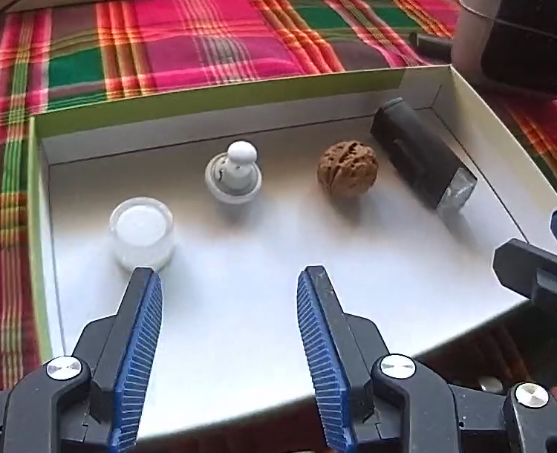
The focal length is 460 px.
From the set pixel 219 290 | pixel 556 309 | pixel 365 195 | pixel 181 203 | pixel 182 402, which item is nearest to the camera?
pixel 556 309

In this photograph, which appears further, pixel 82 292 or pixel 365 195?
pixel 365 195

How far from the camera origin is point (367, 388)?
0.08 metres

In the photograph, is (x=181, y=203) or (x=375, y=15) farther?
(x=375, y=15)

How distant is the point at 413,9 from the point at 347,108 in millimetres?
203

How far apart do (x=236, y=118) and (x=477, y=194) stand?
0.14 meters

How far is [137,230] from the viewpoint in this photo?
0.578 feet

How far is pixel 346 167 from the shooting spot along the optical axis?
208 millimetres

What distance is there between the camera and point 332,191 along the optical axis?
0.703ft

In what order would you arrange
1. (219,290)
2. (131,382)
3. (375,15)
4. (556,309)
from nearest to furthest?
(131,382), (556,309), (219,290), (375,15)

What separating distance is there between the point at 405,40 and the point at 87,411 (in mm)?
349

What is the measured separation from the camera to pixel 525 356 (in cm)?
19.1

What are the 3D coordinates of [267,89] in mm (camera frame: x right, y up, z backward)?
(-5, 67, -219)

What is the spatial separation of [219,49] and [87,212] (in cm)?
14.6

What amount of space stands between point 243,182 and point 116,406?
0.457 ft

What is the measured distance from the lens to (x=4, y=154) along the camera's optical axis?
20.7 centimetres

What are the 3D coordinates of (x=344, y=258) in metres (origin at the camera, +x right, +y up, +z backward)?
(0.030, -0.015, -0.206)

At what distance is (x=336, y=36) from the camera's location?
318 mm

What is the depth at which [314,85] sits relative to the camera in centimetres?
22.8

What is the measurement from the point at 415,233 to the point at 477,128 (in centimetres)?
8.2

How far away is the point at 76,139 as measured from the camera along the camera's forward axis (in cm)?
19.9

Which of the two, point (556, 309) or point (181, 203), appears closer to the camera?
point (556, 309)

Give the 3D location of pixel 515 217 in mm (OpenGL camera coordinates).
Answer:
(135, 1, -236)
